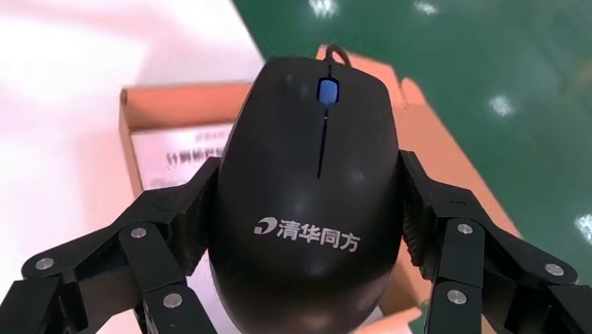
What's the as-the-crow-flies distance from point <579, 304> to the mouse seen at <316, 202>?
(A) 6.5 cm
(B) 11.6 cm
(A)
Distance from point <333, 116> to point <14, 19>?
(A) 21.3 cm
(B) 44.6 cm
(B)
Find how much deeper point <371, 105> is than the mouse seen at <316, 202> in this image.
2.4 cm
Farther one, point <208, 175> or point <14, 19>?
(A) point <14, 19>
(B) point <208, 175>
(A)
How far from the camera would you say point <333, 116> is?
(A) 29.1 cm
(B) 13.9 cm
(B)
